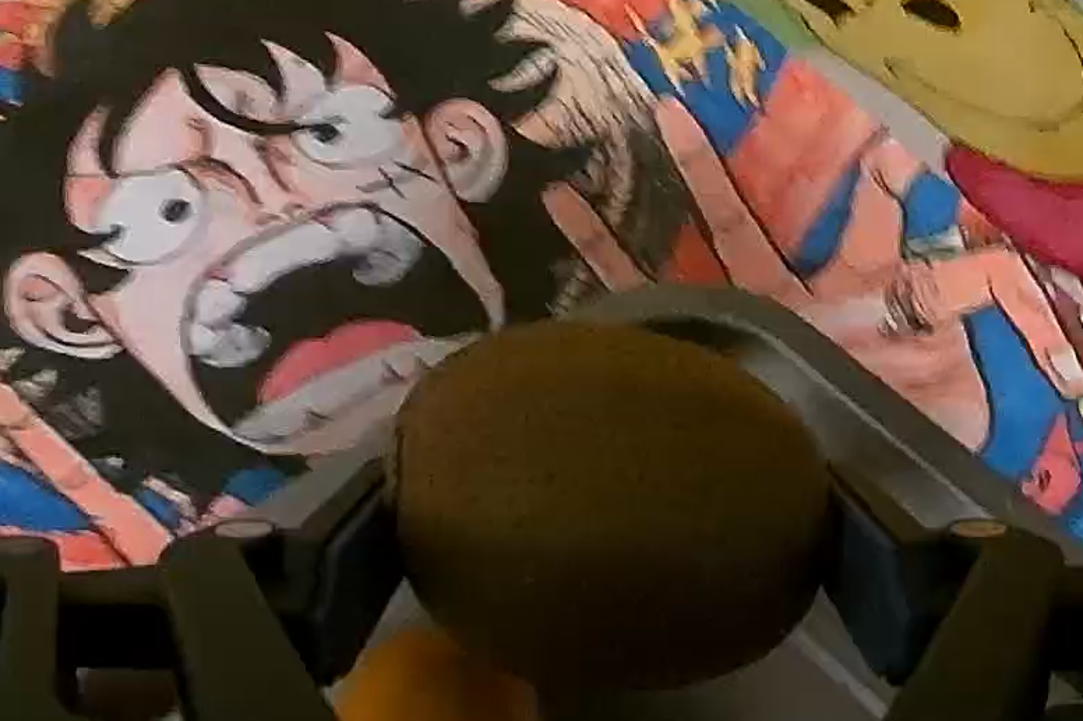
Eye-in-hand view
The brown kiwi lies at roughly 0.122 metres from the camera.
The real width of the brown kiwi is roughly 0.055 metres.
